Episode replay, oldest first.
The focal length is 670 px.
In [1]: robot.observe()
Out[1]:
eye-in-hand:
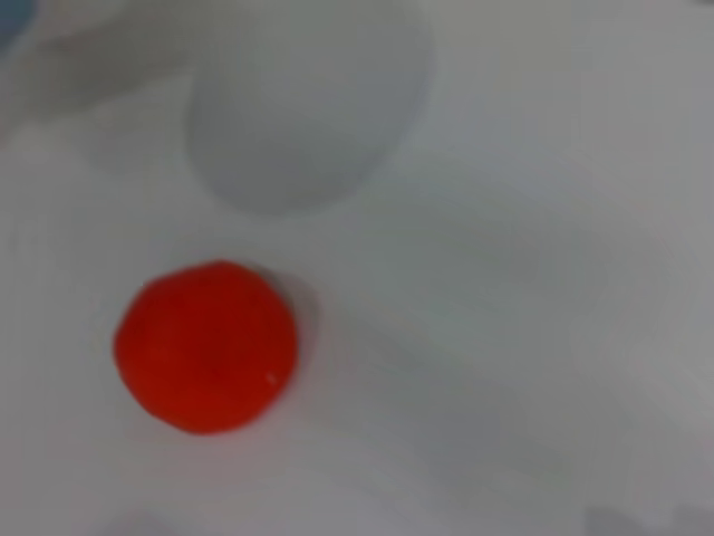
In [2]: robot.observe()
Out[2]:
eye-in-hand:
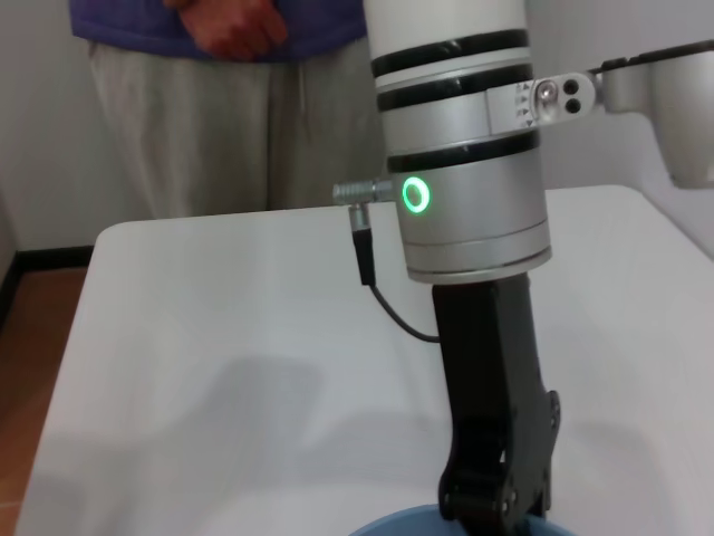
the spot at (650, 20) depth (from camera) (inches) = 26.6
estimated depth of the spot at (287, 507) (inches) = 16.1
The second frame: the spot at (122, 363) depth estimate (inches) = 20.2
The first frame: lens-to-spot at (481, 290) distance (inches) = 12.7
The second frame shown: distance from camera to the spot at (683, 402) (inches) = 18.9
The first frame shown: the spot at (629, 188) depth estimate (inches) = 12.8
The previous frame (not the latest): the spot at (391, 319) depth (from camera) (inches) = 12.9
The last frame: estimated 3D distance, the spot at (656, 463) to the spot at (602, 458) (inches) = 1.3
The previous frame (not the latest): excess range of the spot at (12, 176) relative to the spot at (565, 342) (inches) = 5.3
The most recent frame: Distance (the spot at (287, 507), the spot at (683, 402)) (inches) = 11.2
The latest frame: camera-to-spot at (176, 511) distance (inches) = 16.1
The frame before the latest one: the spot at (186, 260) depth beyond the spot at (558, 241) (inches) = 1.9
